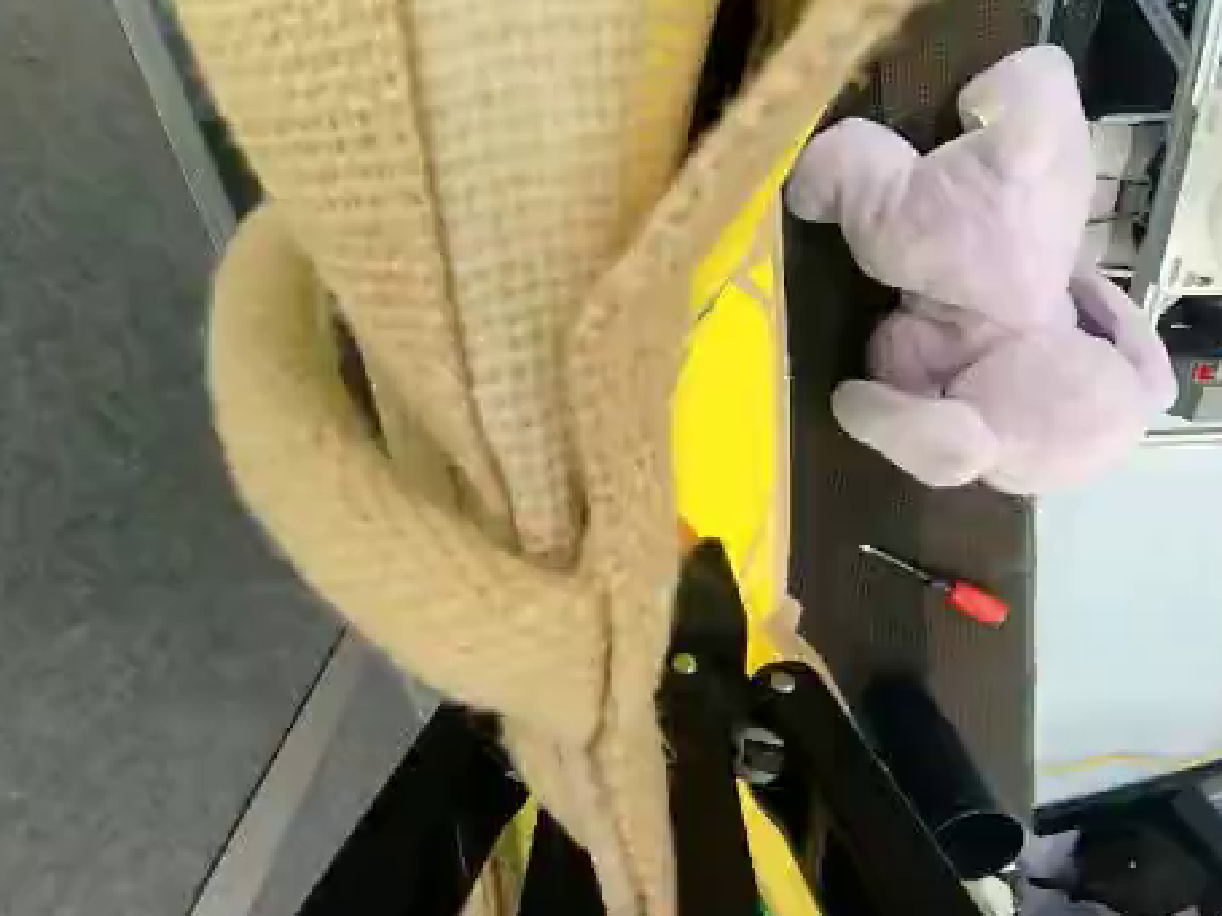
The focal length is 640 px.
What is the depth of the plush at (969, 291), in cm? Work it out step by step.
Actual size ≈ 23.4 cm
Opposite edges: (924, 153), (1035, 490)
Apparent size = sqrt((1035 - 924)^2 + (490 - 153)^2) = 355 px
Distance = focal length * actual size / apparent size = 640 * 23.4 / 355 = 42.2 cm
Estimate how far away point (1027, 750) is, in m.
0.751
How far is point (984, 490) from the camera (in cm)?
62.3
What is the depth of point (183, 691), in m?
0.372
